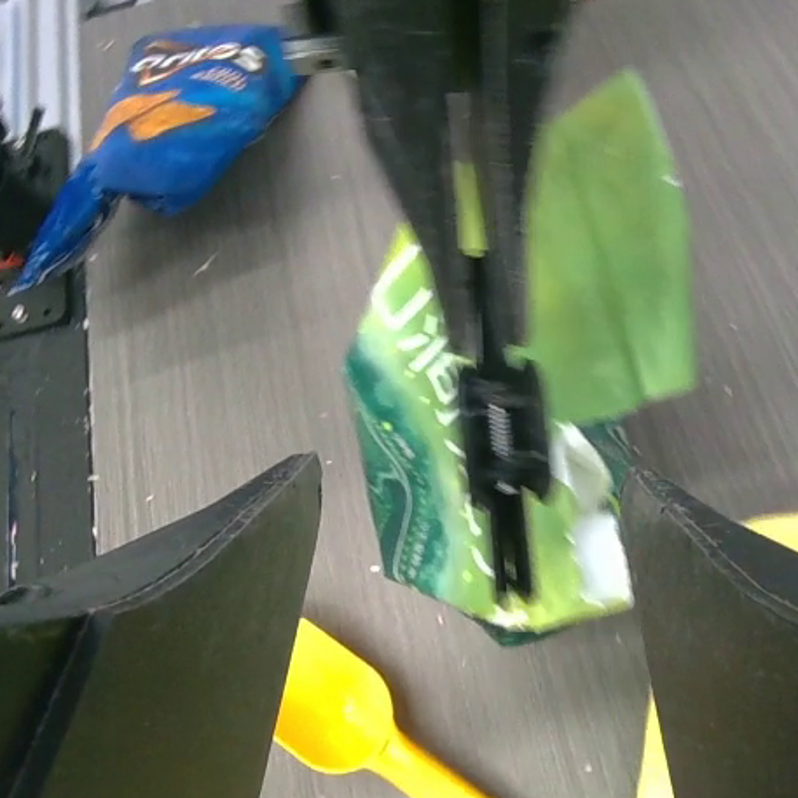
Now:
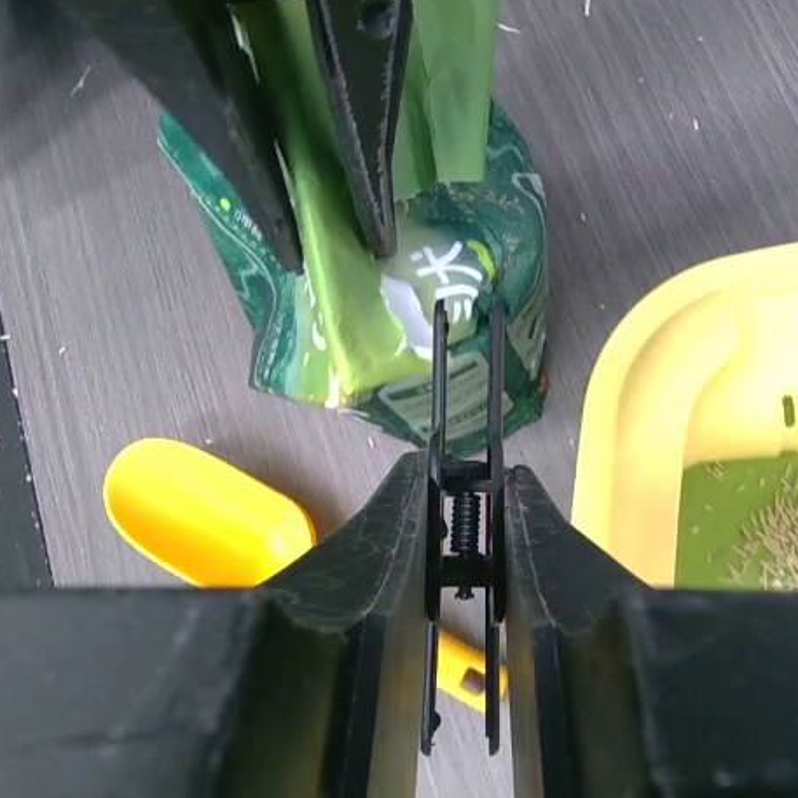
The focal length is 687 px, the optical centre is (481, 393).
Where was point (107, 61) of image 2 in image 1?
[233, 251]
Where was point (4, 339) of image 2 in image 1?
[91, 480]
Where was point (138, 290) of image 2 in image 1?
[233, 453]
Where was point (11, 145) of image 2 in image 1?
[129, 307]
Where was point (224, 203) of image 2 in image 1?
[386, 425]
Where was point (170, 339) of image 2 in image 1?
hidden
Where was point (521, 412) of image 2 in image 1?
hidden
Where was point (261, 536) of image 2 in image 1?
[335, 698]
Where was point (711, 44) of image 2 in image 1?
[742, 329]
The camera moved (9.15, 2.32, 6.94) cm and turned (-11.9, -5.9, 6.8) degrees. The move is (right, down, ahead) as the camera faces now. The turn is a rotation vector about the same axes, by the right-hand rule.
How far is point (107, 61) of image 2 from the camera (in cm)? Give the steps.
In image 1: (233, 251)
Lens distortion: small
With the camera's turn undone = (233, 251) rotated by (11.9, 5.9, -6.8) degrees = (274, 129)
Shift in x = 274 − 107 = 167 px
Pixels from centre = 274 − 481 = -207 px
Depth = (focal length × move right − pixels from centre × move ahead) ÷ shift = (687 × 9.15 − (-207) × 6.94) ÷ 167 = (6286.05 − (-1436.58)) ÷ 167 = 7722.63 ÷ 167 = 46.2 cm
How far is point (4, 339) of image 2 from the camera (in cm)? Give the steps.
In image 1: (91, 480)
Lens distortion: small
With the camera's turn undone = (91, 480) rotated by (11.9, 5.9, -6.8) degrees = (187, 375)
Shift in x = 187 − 4 = 183 px
Pixels from centre = 187 − 481 = -294 px
Depth = (focal length × move right − pixels from centre × move ahead) ÷ shift = (687 × 9.15 − (-294) × 6.94) ÷ 183 = (6286.05 − (-2040.36)) ÷ 183 = 8326.41 ÷ 183 = 45.5 cm
